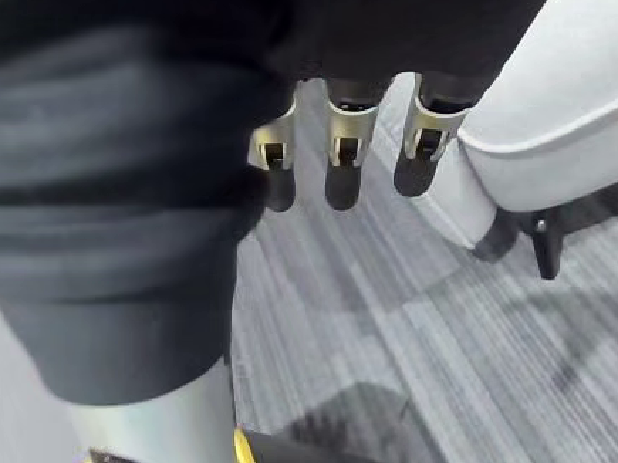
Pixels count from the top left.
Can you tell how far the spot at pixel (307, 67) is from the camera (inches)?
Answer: roughly 3.0 in
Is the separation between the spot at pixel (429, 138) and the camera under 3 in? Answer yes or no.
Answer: no
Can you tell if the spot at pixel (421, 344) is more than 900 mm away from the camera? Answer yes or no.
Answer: no
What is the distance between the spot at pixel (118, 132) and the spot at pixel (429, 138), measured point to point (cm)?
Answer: roughly 12.4 cm
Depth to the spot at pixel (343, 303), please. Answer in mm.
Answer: roughly 768 mm
